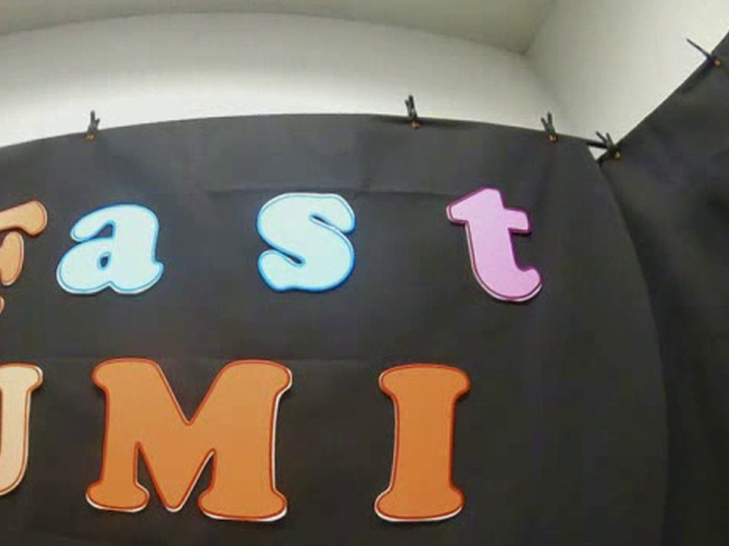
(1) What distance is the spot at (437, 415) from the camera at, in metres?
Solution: It's roughly 0.855 m from the lens.
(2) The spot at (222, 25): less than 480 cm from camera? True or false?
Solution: True
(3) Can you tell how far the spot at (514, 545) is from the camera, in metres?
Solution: 0.749 m, roughly.
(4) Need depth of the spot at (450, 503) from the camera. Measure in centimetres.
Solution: The spot at (450, 503) sits about 78.3 cm away.
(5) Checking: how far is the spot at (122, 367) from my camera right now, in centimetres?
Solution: Approximately 83.1 cm.
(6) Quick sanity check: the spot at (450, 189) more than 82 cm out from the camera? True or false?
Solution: True
